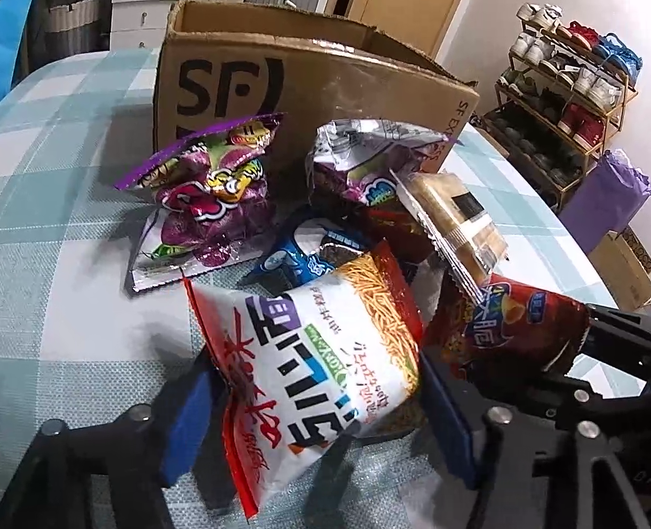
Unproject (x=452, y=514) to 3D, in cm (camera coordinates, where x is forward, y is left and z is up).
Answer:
(15.0, -8.0, -15.6)

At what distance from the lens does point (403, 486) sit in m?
0.159

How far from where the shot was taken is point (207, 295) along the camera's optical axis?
11.0cm

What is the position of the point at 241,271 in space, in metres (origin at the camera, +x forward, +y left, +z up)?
(0.228, 0.059, -0.005)

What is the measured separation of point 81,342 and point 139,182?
0.345 feet

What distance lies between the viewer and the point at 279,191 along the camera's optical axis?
0.278m

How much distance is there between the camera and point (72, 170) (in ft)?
0.797

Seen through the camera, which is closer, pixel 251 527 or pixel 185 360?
pixel 251 527

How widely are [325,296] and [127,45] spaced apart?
2.297 m

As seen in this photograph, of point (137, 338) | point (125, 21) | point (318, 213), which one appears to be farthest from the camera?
point (125, 21)

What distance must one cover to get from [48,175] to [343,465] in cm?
35.2

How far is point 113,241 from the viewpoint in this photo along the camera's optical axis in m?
0.212

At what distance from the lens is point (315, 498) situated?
0.145 metres

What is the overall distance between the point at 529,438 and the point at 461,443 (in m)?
0.018

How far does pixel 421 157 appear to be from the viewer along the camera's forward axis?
0.677ft

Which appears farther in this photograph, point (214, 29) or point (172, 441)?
point (214, 29)

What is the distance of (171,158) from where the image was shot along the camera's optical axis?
172 millimetres

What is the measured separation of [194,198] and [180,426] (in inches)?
5.62

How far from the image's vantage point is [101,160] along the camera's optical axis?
0.857 ft

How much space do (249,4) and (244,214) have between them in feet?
0.942

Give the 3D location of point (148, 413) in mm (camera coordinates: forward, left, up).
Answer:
(70, 45, -38)

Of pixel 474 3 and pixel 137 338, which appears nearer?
pixel 137 338

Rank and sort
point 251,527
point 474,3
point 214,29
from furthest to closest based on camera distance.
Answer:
point 474,3 > point 214,29 > point 251,527
